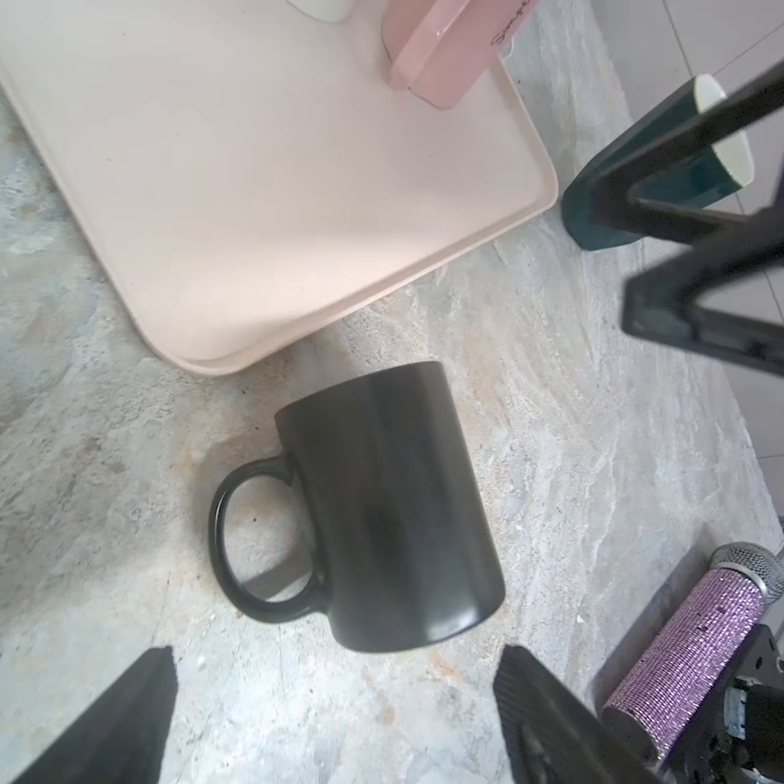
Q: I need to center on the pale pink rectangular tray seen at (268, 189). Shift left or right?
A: Left.
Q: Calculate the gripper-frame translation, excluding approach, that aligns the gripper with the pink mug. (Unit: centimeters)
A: Right 6.9 cm / up 16.4 cm.
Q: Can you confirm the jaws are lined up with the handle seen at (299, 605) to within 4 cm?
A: Nope.
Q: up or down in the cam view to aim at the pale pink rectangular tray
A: Up.
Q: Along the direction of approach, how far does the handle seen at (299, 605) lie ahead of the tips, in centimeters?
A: 7.1 cm.
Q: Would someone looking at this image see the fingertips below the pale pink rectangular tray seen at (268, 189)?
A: Yep.
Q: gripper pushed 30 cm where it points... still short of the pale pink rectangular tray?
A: Nope.
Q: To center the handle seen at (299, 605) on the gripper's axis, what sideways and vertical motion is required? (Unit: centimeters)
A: Left 1.8 cm / down 6.8 cm.
